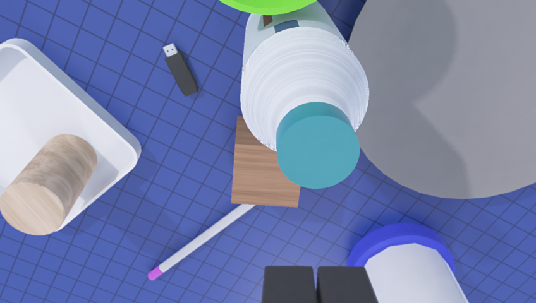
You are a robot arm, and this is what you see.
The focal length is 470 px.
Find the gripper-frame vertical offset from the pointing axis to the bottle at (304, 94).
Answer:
Up by 0.015m
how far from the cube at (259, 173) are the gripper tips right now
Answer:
0.222m
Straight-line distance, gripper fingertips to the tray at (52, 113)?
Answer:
0.301m
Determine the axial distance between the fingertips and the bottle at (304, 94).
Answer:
0.098m
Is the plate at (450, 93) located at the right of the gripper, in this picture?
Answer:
Yes
